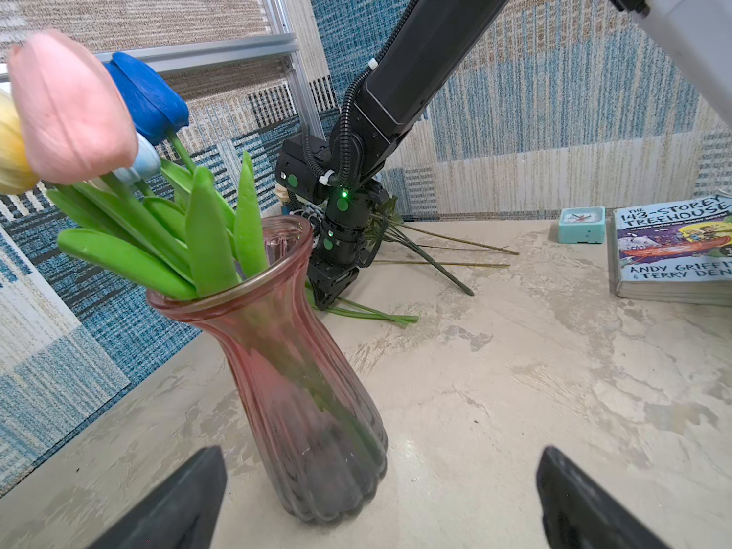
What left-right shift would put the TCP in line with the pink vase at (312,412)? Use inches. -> To line the gripper up with the pink vase at (312,412), it needs to move 1.6 in left.
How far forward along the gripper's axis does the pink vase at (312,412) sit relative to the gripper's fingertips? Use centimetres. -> In the gripper's forward direction, the gap from the tips to the pink vase at (312,412) measures 10.0 cm.
